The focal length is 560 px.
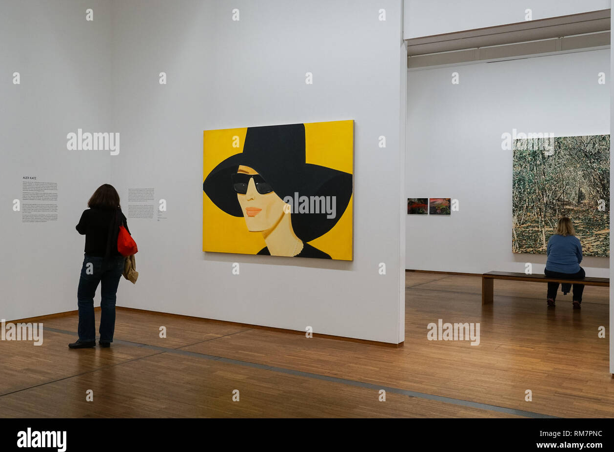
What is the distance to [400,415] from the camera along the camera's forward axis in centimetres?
428

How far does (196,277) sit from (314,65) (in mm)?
3423

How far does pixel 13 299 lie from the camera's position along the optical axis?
25.1ft

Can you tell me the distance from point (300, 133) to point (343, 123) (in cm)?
63

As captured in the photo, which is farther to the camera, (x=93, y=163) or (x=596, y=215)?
(x=596, y=215)

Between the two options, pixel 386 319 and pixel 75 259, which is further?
pixel 75 259

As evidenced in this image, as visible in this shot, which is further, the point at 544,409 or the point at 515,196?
the point at 515,196

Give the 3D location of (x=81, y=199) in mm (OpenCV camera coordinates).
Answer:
(-3425, -403, 8526)

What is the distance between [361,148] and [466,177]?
7.30 metres

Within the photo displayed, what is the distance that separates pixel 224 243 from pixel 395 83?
125 inches

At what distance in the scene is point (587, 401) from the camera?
15.1 feet

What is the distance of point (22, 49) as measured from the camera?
7729mm

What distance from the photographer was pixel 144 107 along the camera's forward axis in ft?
28.3

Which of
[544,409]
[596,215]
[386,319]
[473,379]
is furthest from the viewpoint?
[596,215]

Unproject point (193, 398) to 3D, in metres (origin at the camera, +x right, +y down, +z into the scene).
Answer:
(-0.95, 1.43, 4.68)

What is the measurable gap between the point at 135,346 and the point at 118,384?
1500 millimetres

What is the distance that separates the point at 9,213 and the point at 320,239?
4218 millimetres

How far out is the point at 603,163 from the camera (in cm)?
1184

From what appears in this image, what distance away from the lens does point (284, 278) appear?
24.3ft

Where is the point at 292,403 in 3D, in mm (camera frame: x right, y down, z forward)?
(-114, 1436, 4526)

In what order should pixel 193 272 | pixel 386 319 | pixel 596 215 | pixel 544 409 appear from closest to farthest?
pixel 544 409 < pixel 386 319 < pixel 193 272 < pixel 596 215

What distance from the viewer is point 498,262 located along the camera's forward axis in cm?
1294

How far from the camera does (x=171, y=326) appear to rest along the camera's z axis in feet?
25.1
